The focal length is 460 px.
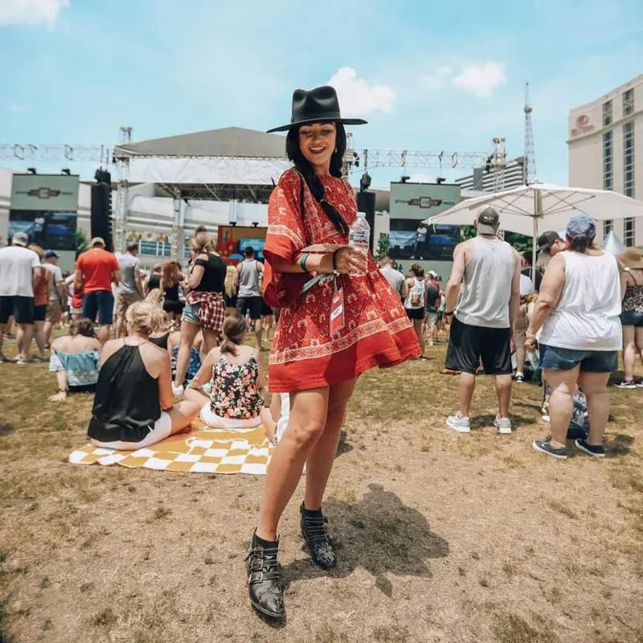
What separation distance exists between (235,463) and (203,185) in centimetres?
2360

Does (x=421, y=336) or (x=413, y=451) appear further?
(x=421, y=336)

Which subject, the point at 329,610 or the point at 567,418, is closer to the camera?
the point at 329,610

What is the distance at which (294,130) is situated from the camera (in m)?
1.81

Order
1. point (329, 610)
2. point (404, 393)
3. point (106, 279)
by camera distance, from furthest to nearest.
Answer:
1. point (106, 279)
2. point (404, 393)
3. point (329, 610)

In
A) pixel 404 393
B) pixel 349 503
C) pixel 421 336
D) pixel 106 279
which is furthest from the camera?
pixel 421 336

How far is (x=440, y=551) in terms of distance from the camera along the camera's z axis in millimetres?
2031

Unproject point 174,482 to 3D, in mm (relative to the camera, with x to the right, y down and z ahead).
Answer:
(-877, 959, 2711)

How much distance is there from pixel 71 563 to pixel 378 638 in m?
1.27

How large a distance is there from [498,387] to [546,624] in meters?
2.47

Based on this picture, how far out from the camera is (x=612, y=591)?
1786 millimetres

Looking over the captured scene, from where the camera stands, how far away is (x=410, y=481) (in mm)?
2814

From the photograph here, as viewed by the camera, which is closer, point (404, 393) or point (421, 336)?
point (404, 393)

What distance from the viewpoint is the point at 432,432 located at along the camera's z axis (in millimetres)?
3805

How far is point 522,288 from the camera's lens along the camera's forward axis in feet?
19.9

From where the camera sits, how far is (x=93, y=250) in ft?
20.4

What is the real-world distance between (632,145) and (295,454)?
7239 centimetres

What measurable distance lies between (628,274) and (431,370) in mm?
2740

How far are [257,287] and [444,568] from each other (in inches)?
251

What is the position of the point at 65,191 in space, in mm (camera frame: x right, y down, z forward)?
(-18064, -9160, 32156)

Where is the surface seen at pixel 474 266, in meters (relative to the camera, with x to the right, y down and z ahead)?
(1.28, -0.46, 3.81)

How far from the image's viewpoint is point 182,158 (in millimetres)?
23359

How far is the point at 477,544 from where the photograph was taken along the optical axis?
2.10 m
